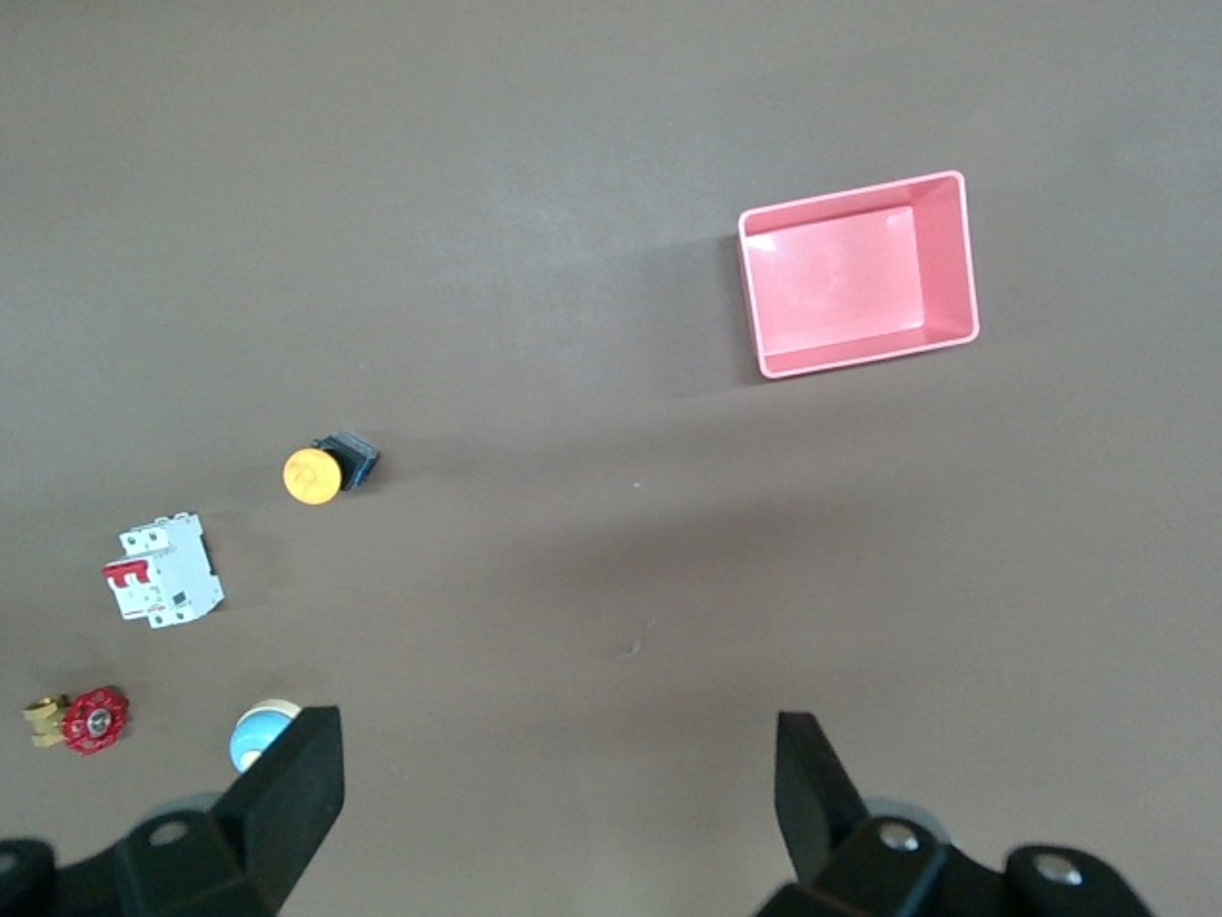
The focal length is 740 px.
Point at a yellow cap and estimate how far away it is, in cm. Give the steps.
Location: (312, 469)
Edge pixels: (283, 476), (340, 476)
Apparent size = 340 − 283 = 57 px
Physical size ≈ 3.9 cm
Distance = focal length × physical size / apparent size = 740 × 3.9 / 57 = 50.6 cm
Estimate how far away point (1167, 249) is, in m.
0.534
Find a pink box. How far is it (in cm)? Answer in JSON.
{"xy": [860, 276], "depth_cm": 54.4}
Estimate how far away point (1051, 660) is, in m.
0.596
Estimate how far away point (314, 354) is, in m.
0.563
